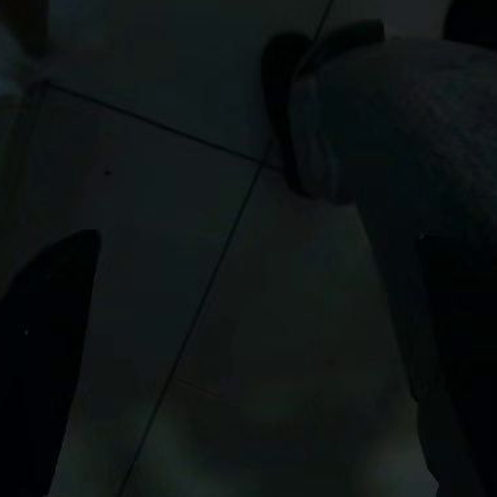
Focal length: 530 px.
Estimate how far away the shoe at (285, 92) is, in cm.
58.5
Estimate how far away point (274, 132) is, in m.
0.60
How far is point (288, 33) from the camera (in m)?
0.57
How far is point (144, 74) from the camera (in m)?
0.57
